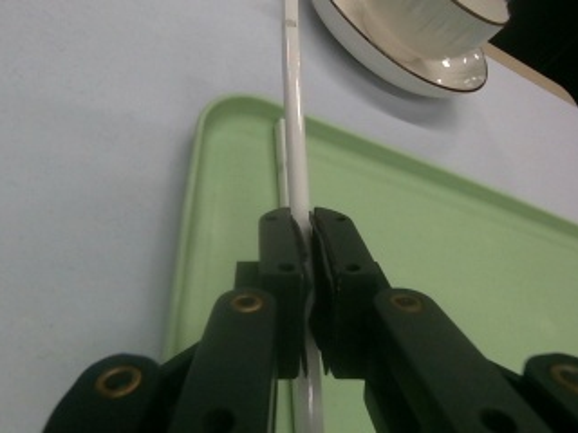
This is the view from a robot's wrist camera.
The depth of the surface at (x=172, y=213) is 0.160 m.
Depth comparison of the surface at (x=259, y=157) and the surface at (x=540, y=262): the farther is the surface at (x=540, y=262).
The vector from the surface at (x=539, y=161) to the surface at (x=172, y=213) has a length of 0.367 m.
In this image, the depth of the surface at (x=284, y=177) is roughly 0.195 m.
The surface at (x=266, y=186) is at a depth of 0.190 m.
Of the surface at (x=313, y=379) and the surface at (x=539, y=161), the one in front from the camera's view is the surface at (x=313, y=379).
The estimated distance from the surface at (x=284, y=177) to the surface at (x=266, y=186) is 0.011 m.
